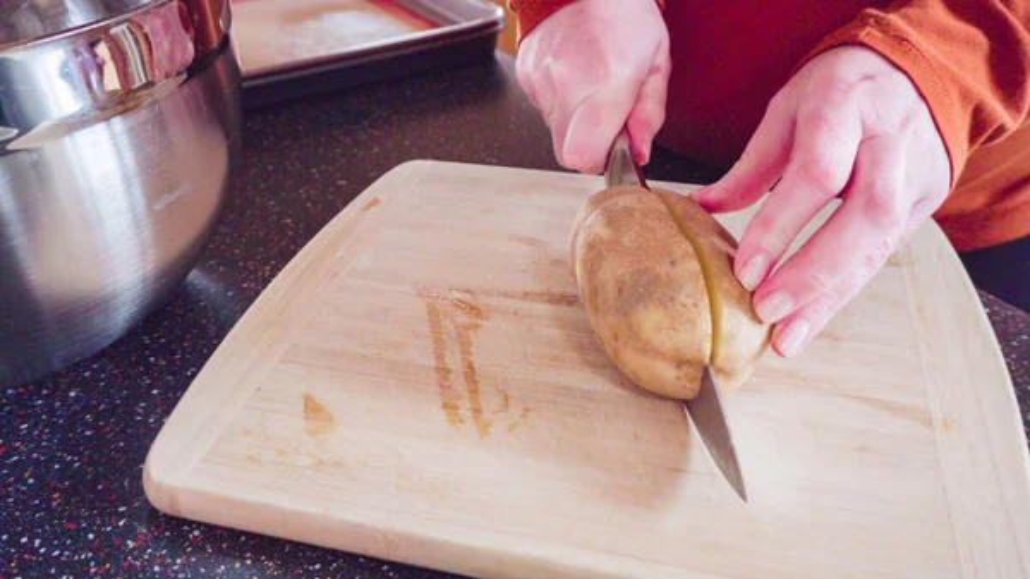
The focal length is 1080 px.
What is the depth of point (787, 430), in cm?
48.8
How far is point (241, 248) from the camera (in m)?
0.63
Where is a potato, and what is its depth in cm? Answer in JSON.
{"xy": [665, 291], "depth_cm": 48.1}
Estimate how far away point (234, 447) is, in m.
0.48
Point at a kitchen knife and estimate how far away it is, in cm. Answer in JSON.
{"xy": [708, 392], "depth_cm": 47.3}
